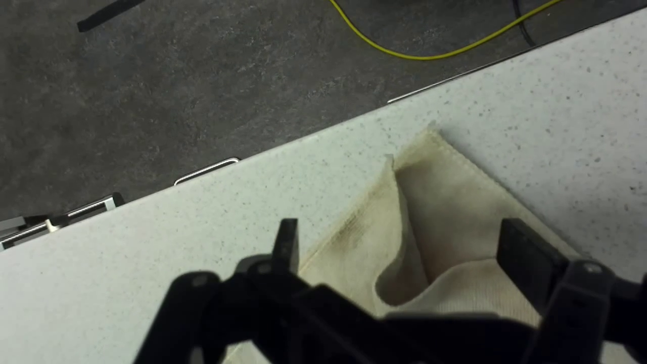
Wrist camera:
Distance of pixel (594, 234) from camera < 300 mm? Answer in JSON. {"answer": true}
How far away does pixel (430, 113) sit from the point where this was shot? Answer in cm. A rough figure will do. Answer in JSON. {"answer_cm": 23}
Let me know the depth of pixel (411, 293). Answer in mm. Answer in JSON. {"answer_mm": 236}
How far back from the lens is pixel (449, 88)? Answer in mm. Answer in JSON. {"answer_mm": 226}
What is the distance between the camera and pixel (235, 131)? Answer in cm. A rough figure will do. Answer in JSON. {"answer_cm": 134}
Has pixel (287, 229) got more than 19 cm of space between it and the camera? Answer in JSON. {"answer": false}
